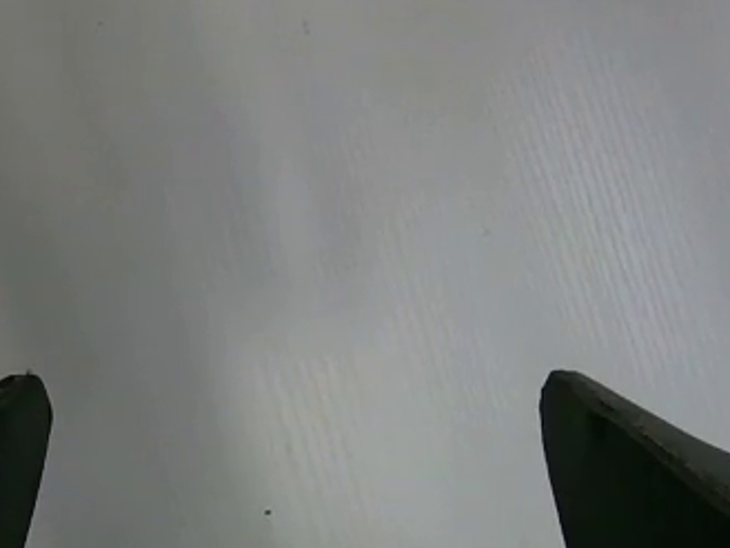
Relative to the camera, the spot at pixel (229, 384) sits at a depth of fifteen inches.
From where the picture was taken, the spot at pixel (43, 87) is about fourteen inches away.
The spot at pixel (333, 274) lies at roughly fifteen inches from the camera.
The spot at pixel (333, 274) and the spot at pixel (469, 47) sit about five inches from each other.
The camera sees the spot at pixel (444, 191) at a depth of fifteen inches.
The range from the camera to the spot at pixel (300, 502) is fifteen inches.
